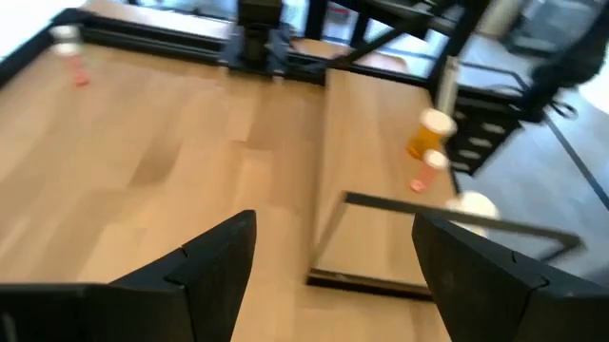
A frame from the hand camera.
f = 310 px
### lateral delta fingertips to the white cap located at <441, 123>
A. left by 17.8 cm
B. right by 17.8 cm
B

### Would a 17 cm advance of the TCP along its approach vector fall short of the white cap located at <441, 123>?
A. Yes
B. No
A

